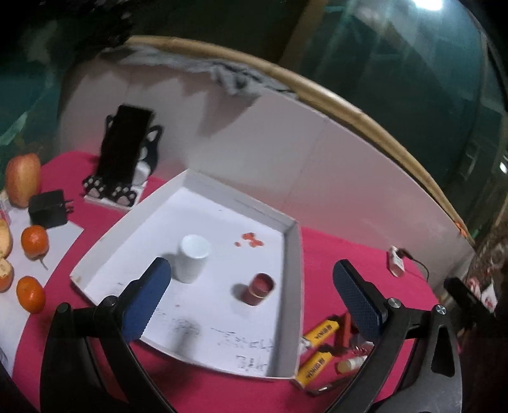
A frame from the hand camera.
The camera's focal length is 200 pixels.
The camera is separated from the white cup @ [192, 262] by 20 centimetres.
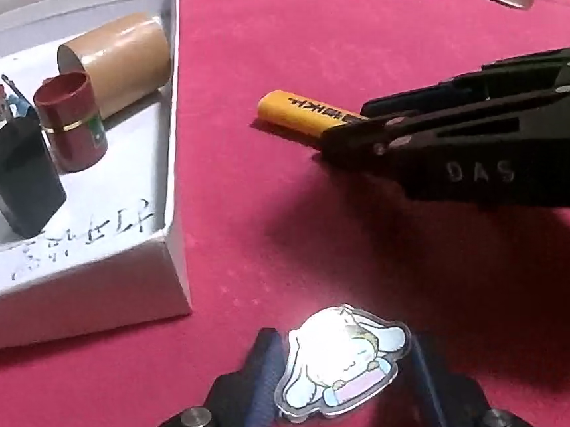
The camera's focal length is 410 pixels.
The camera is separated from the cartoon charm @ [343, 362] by 11 centimetres.
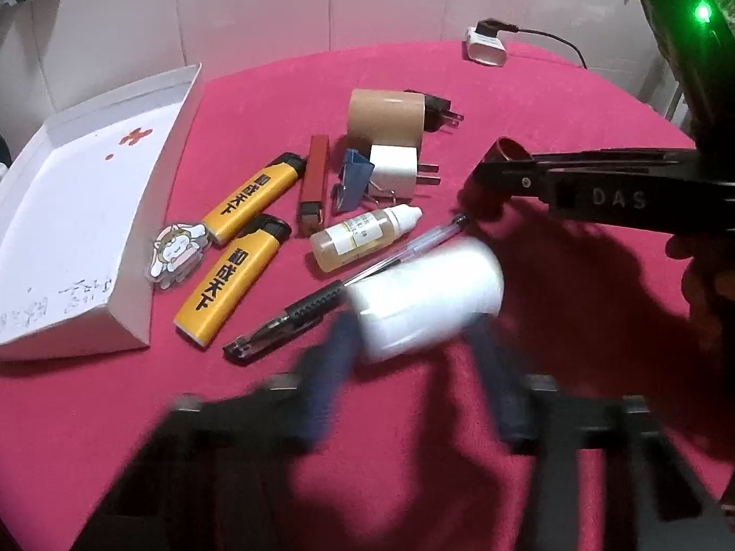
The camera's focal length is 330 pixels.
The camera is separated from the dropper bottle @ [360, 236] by 16 centimetres.
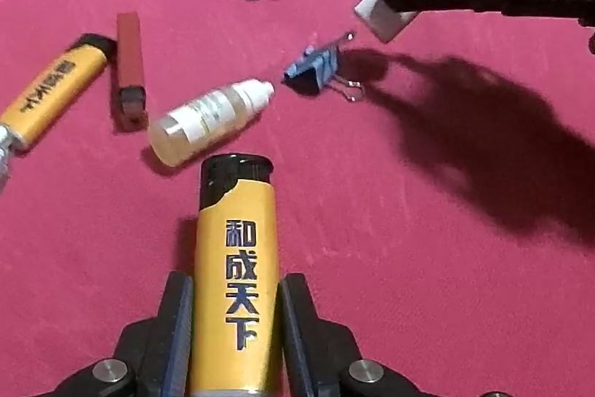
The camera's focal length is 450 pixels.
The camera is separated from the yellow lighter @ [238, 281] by 12 centimetres.
